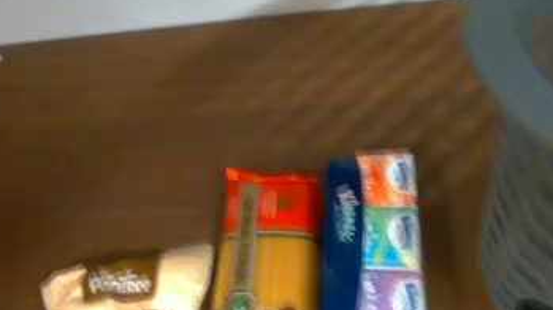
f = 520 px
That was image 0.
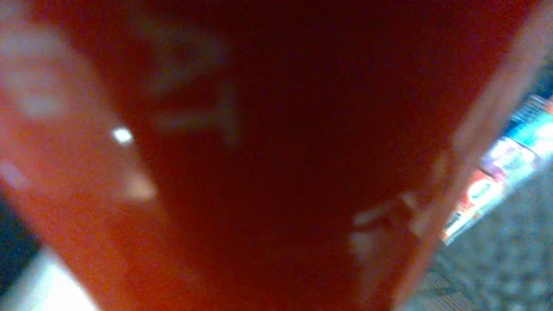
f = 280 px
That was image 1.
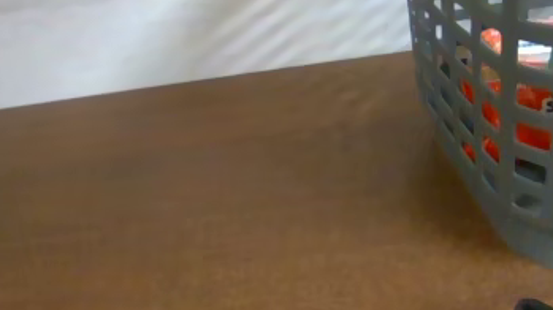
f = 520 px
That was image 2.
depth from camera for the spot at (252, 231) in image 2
Approx. 15.0 in.
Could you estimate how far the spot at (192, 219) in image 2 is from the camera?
Approx. 15.9 in.
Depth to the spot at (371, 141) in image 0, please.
Approx. 20.5 in.
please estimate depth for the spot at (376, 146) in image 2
Approx. 18.0 in.
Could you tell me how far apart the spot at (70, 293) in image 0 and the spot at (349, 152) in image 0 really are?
Approx. 11.3 in.
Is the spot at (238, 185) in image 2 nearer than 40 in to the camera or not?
Yes.
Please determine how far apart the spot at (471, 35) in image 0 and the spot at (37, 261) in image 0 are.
Approx. 17.6 in.
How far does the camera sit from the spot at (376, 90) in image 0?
Approx. 22.0 in.
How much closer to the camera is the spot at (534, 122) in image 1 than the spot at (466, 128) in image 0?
5.6 in.
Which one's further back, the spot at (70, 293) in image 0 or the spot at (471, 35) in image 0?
The spot at (70, 293) in image 0.
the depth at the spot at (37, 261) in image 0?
Approx. 19.3 in.
